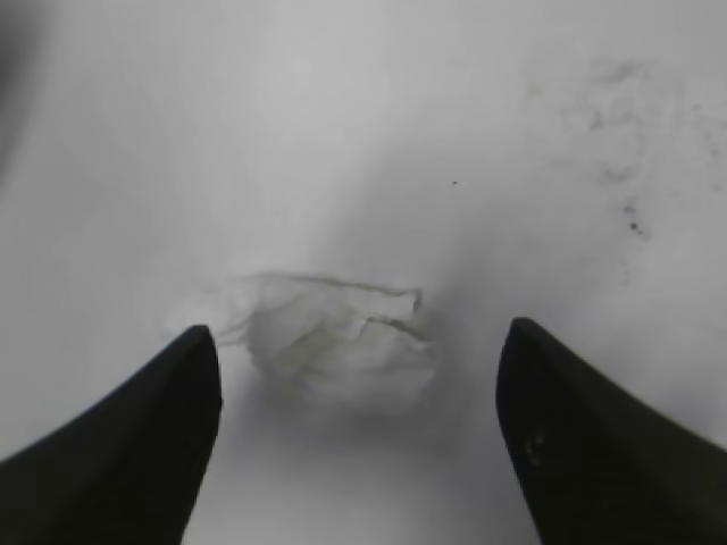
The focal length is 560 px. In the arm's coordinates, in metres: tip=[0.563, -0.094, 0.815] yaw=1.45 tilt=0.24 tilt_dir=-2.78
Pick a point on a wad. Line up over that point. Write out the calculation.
Wad: pixel (329, 345)
Where the gripper would land: (370, 325)
Error right in the image ≈ -0.012 m
Error up in the image ≈ -0.008 m
Image right, in the arm's axes = (cos(yaw), sin(yaw)) = (cos(1.45), sin(1.45)) = (0.121, 0.993)
Image up, in the arm's axes = (-sin(yaw), cos(yaw)) = (-0.993, 0.121)
Move = error right × image right + error up × image up = -0.012 × (0.121, 0.993) + (-0.008) × (-0.993, 0.121) = (0.006, -0.013) m
New position = tip + move = (0.563, -0.094) + (0.006, -0.013) = (0.569, -0.107) m
Distance to move = √(0.006² + (-0.013)²) = 0.014 m
Lined up before moving (within 0.02 m)? 0.014 < 0.02, so yes
